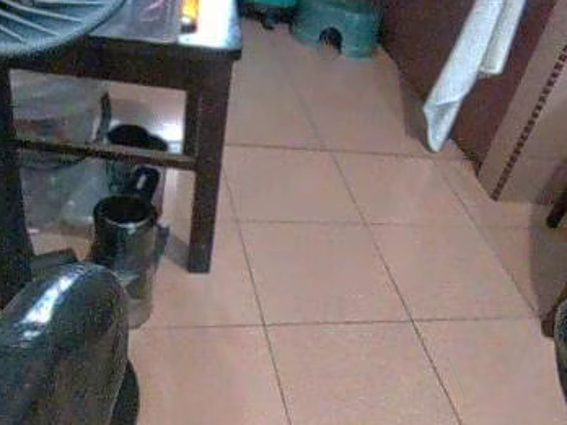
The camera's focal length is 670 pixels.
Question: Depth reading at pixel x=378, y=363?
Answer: around 106 centimeters

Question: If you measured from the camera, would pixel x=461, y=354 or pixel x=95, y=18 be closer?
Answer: pixel x=95, y=18

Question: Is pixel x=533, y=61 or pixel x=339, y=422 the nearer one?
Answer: pixel x=339, y=422

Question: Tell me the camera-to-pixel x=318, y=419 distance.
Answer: around 96 centimeters

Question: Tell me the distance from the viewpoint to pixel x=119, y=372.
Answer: around 10 centimeters

